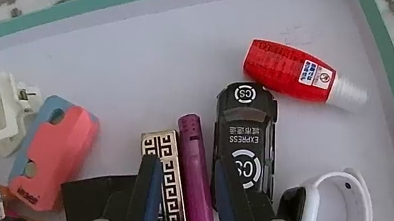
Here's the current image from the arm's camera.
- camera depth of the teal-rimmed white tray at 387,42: 17 cm
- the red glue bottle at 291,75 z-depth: 18 cm
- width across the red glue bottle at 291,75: 3 cm
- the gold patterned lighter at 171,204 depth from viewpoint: 17 cm
